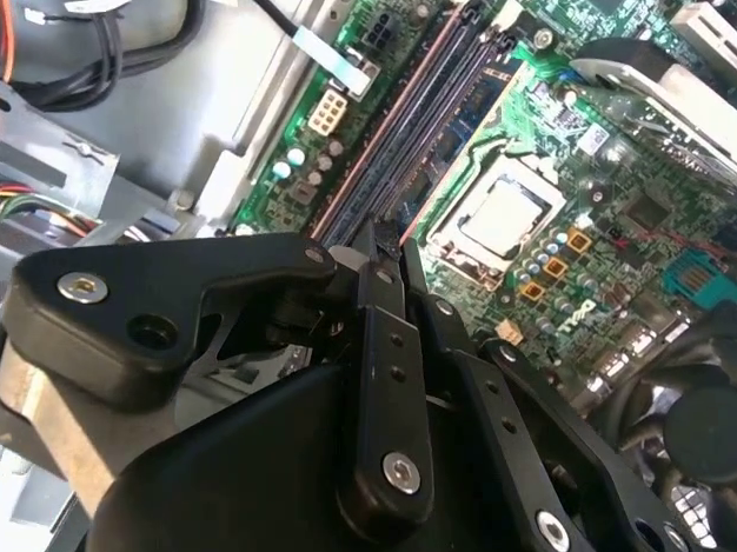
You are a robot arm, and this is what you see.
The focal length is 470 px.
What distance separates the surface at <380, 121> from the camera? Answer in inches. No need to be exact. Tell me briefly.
The range from the camera to the surface at <380, 121> is 8 in.

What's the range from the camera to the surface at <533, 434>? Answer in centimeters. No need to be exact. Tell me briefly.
Seen from the camera, the surface at <533, 434> lies at a depth of 10 cm.

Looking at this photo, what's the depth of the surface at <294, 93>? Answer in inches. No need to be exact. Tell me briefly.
The z-distance from the camera to the surface at <294, 93> is 9 in.

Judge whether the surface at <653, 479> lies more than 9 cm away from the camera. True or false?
True

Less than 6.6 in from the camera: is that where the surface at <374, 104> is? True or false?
False

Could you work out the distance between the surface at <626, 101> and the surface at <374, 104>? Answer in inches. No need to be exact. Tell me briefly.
Between the surface at <626, 101> and the surface at <374, 104>, the distance is 4 in.

